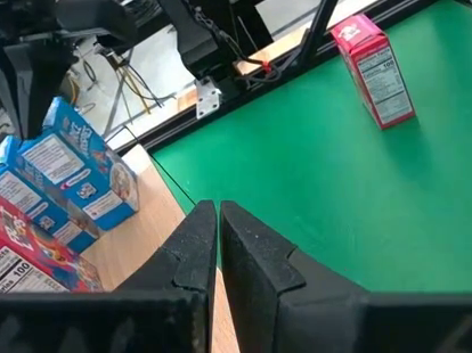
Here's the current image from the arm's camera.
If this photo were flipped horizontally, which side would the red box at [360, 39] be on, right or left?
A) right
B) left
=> B
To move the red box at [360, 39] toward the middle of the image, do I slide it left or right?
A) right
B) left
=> B
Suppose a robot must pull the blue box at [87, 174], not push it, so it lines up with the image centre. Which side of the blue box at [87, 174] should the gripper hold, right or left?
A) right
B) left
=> A
